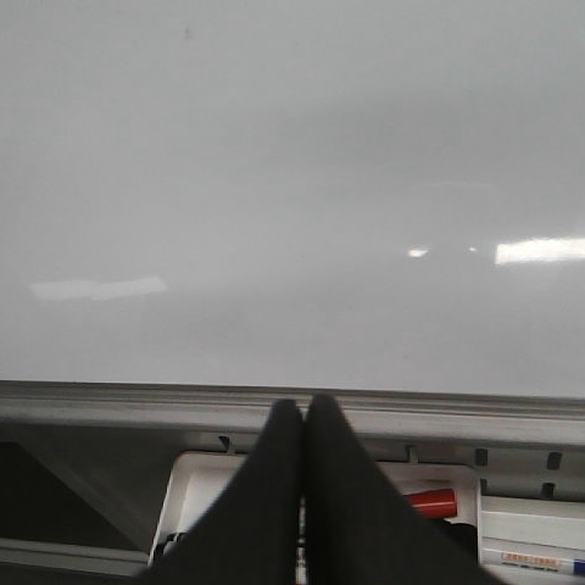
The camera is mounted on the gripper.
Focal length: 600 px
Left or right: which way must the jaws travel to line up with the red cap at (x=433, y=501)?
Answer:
My answer: right.
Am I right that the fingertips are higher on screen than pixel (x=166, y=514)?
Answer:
Yes.
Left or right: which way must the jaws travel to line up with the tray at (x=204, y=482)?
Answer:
My answer: left.
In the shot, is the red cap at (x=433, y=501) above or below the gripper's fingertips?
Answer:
In the shot, the red cap at (x=433, y=501) is below the gripper's fingertips.
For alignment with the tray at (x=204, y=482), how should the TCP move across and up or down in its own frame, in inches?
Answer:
Move the gripper 2.7 inches left and 7.8 inches down.
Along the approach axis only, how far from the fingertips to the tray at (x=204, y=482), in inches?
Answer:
9.2 inches or so.
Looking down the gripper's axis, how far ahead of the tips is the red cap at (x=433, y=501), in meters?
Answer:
0.196 meters from the fingertips.
